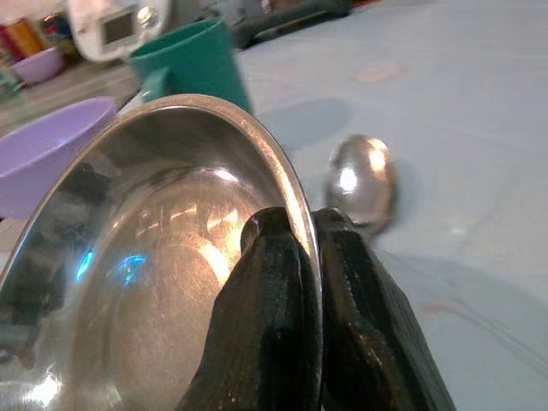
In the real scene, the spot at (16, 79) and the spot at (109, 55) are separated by 38.5cm, point to point.
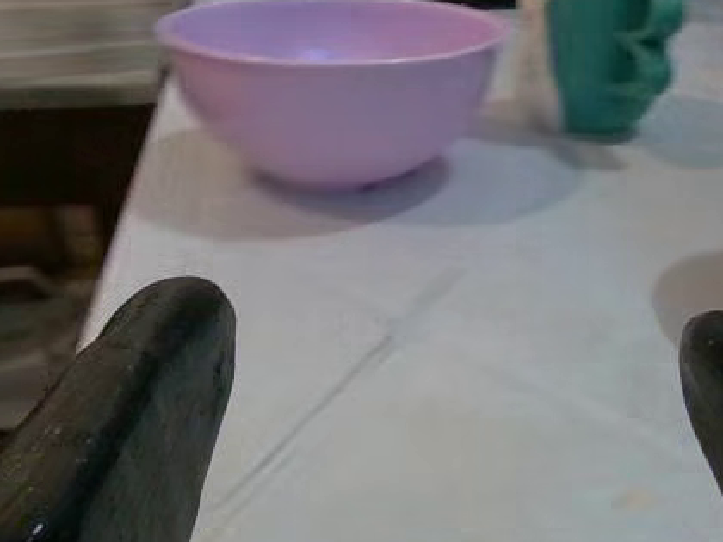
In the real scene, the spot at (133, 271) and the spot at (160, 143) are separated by 12.1cm, point to point.
